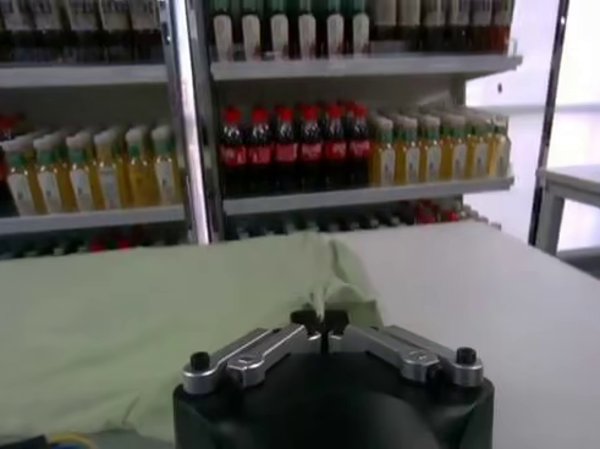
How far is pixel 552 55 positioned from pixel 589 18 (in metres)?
1.029

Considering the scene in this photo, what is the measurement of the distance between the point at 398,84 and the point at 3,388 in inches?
55.53

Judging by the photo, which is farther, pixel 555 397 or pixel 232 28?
pixel 232 28

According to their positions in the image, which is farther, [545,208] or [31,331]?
[545,208]

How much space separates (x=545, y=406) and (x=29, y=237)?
4.718ft

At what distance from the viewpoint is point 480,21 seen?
112.5 centimetres

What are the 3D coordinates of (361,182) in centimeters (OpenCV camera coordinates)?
(17.8, -12.2, 117.5)

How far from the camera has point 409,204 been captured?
54.30 inches

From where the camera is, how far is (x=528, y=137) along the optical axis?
5.757ft

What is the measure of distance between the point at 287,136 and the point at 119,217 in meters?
0.492

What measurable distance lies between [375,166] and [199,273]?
30.66 inches

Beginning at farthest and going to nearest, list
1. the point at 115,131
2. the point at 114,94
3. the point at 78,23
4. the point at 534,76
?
the point at 534,76
the point at 114,94
the point at 115,131
the point at 78,23

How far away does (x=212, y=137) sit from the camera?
1031 mm

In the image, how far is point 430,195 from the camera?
1.186 meters

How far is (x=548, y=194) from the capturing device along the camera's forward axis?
3.468ft

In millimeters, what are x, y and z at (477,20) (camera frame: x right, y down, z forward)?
(497, -573, 1122)

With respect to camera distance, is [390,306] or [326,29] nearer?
[390,306]

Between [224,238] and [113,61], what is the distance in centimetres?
52.6

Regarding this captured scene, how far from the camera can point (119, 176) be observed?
1.066 metres

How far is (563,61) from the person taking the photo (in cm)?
179.5

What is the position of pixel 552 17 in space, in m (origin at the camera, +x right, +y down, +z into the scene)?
(1.014, -0.829, 1.592)

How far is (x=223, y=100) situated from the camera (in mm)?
1340

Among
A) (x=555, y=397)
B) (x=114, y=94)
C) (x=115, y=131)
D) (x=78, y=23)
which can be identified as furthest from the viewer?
(x=114, y=94)
